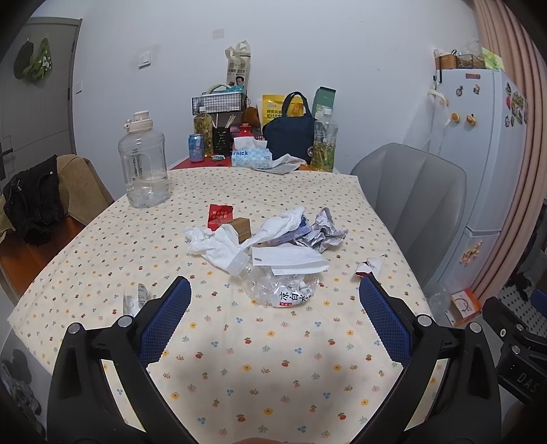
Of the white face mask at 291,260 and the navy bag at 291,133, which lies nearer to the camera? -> The white face mask
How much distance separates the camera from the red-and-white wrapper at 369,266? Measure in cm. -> Around 28.5 cm
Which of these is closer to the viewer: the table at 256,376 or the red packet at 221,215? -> The table
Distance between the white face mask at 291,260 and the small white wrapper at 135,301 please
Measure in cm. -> Around 21.2 cm
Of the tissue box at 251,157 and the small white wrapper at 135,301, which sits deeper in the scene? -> The tissue box
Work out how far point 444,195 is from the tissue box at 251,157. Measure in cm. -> Around 64.9 cm
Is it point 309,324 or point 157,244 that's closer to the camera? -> Point 309,324
